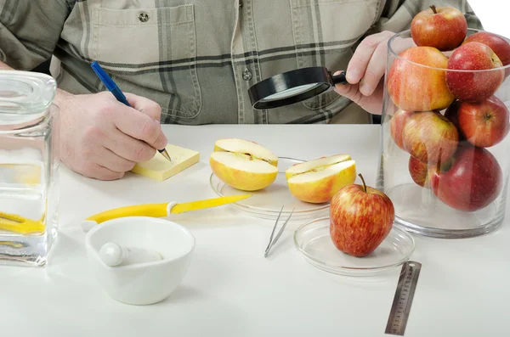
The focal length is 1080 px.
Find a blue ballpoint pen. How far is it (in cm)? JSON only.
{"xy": [116, 92], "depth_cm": 125.7}
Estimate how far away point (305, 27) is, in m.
1.55
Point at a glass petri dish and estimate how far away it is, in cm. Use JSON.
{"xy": [348, 263], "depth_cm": 107.0}
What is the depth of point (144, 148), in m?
1.24
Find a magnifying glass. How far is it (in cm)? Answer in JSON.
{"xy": [293, 87], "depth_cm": 121.7}
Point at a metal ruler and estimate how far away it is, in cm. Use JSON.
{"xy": [403, 298], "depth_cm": 102.5}
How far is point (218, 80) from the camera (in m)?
1.56
